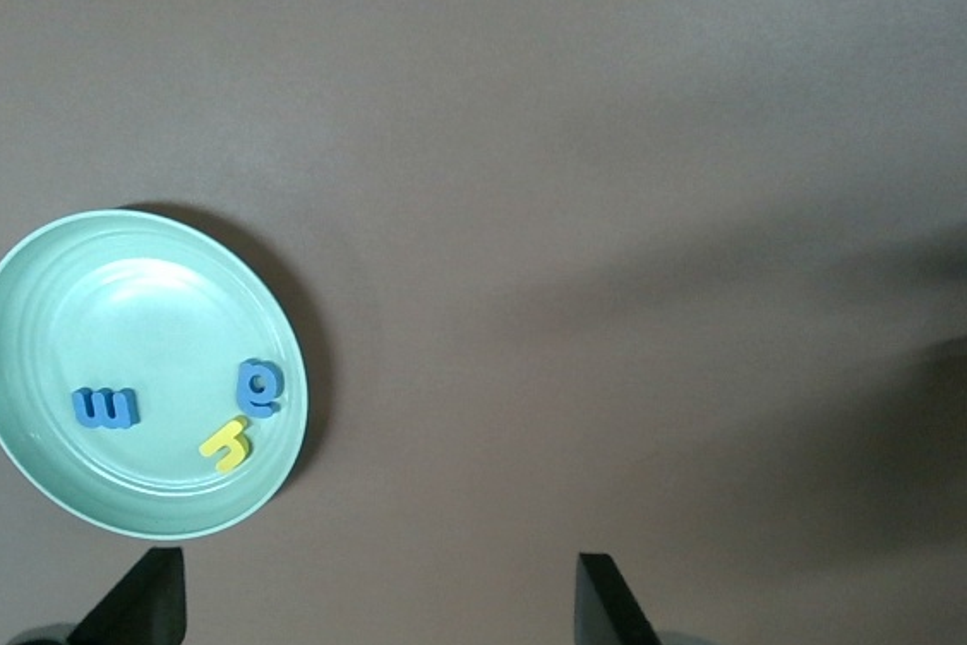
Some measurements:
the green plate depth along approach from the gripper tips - 227 mm
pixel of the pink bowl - pink bowl not visible
